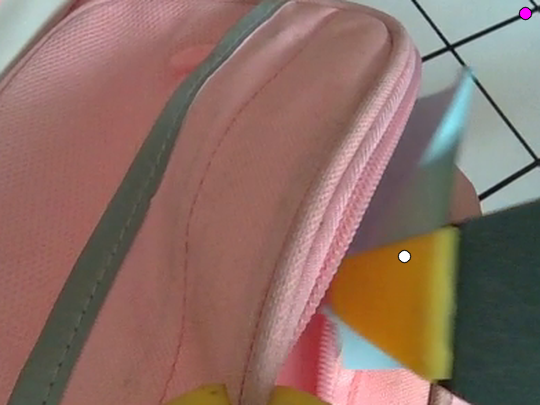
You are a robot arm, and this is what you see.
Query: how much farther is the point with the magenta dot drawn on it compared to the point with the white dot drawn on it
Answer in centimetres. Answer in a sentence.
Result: From the viewpoint, the point with the magenta dot drawn on it is farther than the point with the white dot drawn on it by approximately 30.9 cm.
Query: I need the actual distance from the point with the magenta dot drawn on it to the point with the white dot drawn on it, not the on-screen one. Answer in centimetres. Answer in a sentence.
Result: The 3D distance between the point with the magenta dot drawn on it and the point with the white dot drawn on it comes to 38.5 cm.
